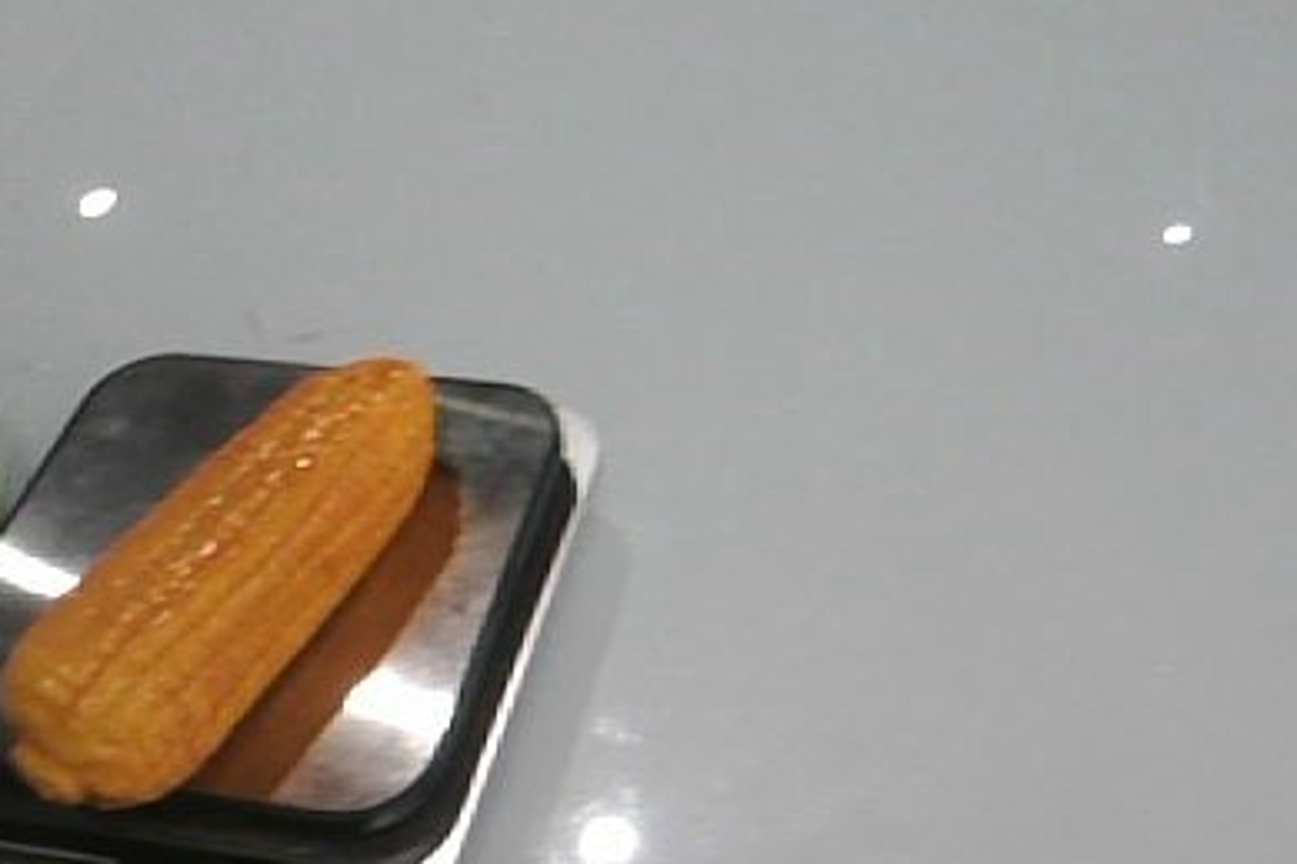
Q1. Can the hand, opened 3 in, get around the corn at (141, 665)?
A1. yes

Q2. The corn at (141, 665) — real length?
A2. 5.2 in

